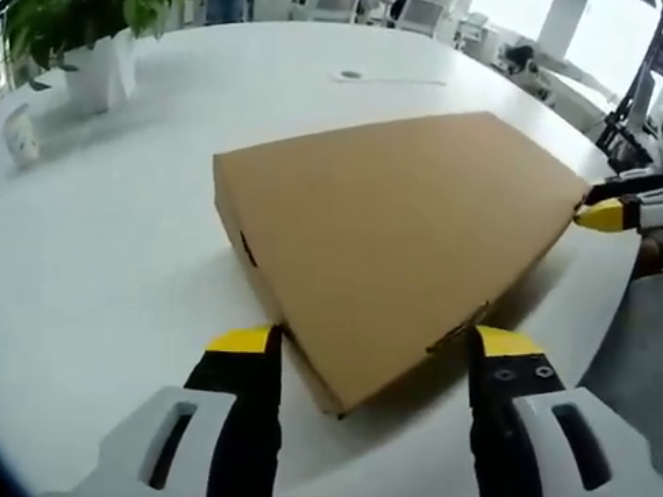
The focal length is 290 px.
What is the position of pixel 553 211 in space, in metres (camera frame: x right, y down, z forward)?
(0.169, -0.023, 0.173)

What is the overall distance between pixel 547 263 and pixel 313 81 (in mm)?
466

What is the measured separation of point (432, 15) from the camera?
2223mm

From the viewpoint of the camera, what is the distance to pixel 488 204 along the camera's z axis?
164mm

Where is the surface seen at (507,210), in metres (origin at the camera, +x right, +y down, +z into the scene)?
(0.115, -0.022, 0.164)

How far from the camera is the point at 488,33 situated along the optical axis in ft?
10.56

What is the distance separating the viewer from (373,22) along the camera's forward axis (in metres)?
3.37

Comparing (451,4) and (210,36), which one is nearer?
(210,36)

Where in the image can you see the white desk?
(86,287)

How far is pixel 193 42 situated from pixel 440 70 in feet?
2.26

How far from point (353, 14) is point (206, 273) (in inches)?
115.96

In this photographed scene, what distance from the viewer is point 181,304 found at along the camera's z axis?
19.7 cm

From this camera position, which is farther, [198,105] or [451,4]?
[451,4]

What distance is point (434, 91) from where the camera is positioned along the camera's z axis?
19.99 inches

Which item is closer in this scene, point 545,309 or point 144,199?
point 545,309

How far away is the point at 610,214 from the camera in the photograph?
158 mm

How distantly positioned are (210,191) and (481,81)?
799 millimetres

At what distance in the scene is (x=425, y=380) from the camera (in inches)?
7.28
